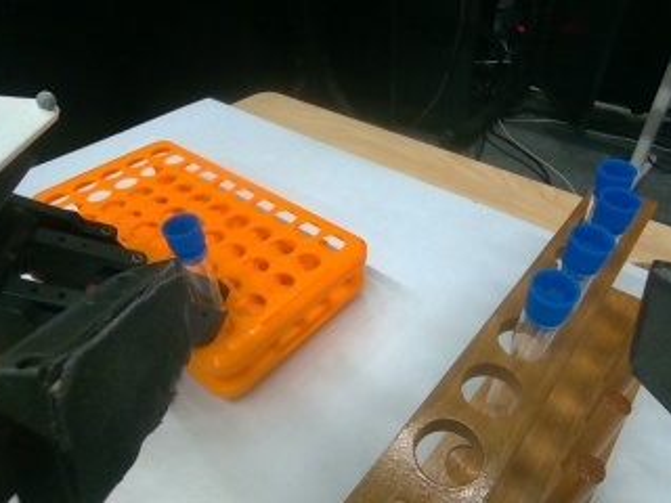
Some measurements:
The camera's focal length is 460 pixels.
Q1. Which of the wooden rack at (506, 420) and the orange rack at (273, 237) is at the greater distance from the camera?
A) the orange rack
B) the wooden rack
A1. A) the orange rack

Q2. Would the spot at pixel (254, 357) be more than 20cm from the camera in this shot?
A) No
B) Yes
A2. B) Yes

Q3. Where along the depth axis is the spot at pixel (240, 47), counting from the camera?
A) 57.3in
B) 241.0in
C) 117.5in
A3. A) 57.3in

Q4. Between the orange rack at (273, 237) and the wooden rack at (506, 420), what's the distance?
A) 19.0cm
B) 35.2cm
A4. A) 19.0cm

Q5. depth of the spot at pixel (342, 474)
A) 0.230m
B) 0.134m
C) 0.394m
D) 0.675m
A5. A) 0.230m

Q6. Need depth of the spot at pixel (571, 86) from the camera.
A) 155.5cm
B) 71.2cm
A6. A) 155.5cm

